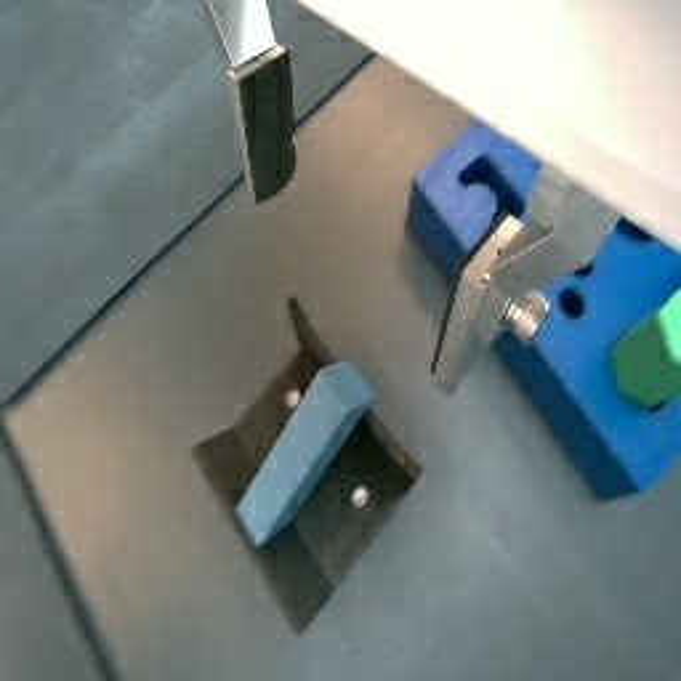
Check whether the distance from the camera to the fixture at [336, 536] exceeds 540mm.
No.
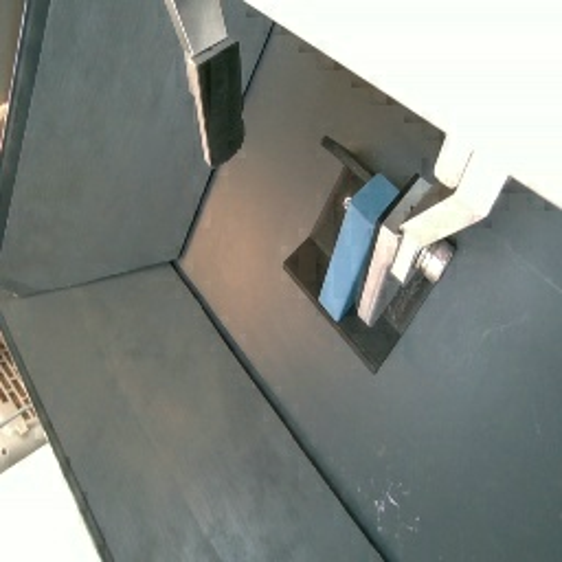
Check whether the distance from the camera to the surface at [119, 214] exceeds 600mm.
No.
